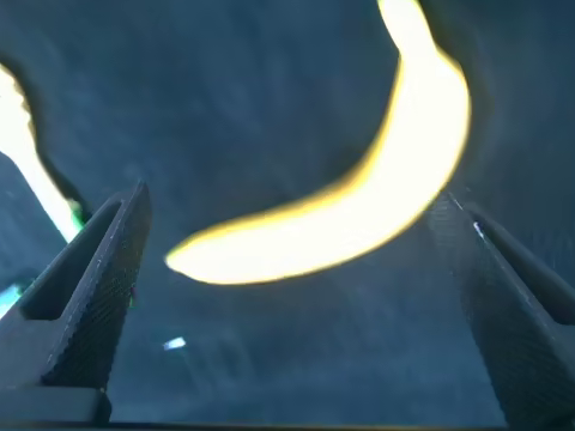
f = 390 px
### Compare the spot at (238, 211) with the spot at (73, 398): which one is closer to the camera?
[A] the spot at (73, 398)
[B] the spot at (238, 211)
[A]

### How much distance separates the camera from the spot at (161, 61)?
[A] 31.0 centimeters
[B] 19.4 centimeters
[B]

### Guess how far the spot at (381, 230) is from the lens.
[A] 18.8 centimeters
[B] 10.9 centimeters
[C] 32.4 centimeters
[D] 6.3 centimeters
[A]

